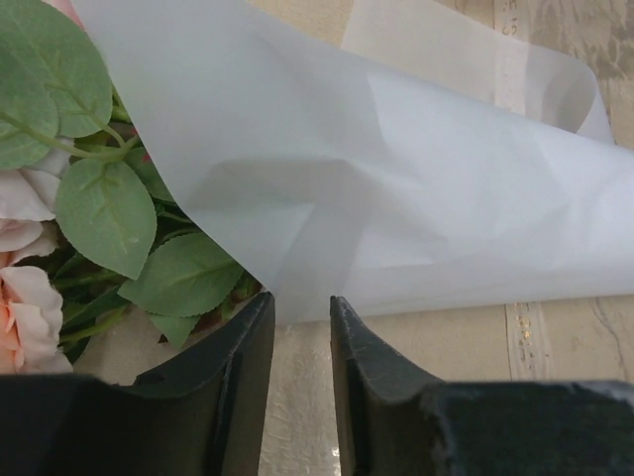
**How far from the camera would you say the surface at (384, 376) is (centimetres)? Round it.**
8 centimetres.

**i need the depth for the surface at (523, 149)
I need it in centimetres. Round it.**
18 centimetres.

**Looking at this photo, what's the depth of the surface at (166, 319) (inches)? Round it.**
6 inches.

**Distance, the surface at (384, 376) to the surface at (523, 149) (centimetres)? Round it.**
15 centimetres.

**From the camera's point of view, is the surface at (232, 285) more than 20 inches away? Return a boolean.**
False

